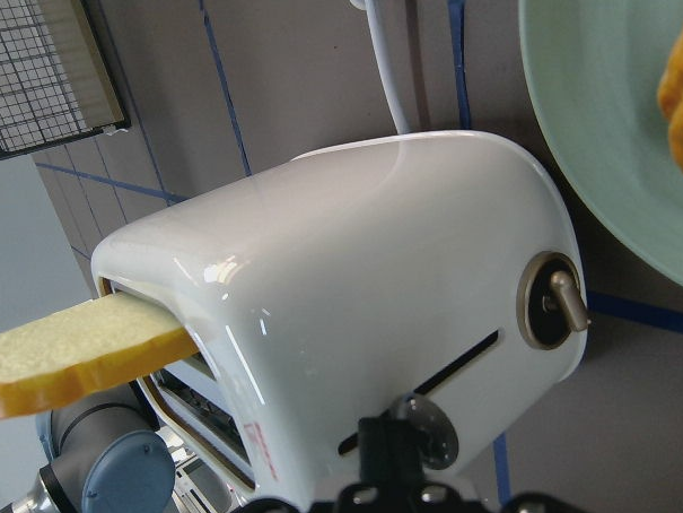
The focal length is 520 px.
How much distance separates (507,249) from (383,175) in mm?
56

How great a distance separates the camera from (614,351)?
0.243 metres

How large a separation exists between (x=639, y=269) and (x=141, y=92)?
0.542 m

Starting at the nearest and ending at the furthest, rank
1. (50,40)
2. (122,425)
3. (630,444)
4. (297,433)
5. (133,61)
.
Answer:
(297,433) < (630,444) < (133,61) < (122,425) < (50,40)

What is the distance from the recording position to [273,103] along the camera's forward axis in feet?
1.269

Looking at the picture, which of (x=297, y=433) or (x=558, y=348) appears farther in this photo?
(x=558, y=348)

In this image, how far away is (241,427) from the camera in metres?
0.178

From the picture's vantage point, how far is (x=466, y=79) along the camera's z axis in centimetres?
24.8

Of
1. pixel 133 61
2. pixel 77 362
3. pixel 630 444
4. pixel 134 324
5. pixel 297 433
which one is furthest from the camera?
pixel 133 61

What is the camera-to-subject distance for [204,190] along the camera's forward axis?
0.560 m

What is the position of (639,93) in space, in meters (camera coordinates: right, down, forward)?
(0.108, -0.059, 0.187)

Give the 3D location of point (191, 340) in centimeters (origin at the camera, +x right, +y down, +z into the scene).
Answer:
(-5.9, 3.3, 20.7)

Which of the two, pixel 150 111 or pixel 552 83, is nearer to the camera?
pixel 552 83

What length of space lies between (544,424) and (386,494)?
8.58 inches

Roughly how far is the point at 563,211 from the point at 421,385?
0.098m

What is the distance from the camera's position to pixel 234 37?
0.393 m

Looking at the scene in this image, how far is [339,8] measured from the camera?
295 mm

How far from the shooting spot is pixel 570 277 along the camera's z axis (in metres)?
0.196

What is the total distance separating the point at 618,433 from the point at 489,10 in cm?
21.3

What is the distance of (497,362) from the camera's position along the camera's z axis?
193 millimetres

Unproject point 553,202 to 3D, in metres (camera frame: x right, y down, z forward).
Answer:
(0.087, -0.022, 0.213)

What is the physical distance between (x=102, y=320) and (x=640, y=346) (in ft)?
0.791

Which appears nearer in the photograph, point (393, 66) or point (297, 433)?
point (297, 433)
